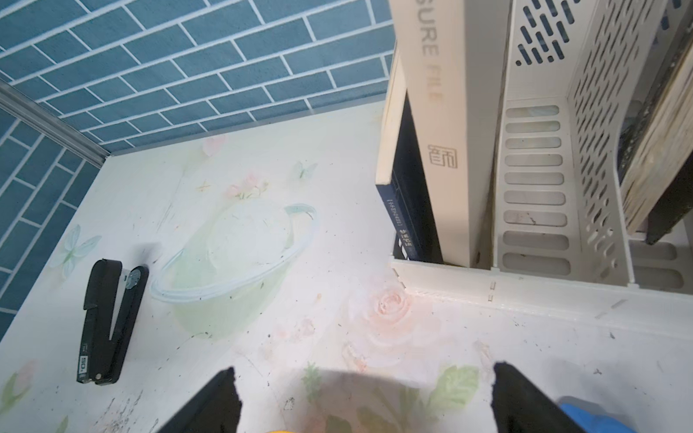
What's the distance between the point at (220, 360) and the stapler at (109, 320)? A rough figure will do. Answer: ~18 centimeters
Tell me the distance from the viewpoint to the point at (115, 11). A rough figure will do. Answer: ~44 centimeters
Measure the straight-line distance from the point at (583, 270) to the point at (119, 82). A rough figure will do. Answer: ~76 centimeters
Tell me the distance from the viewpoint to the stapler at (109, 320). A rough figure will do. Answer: ~41 centimeters
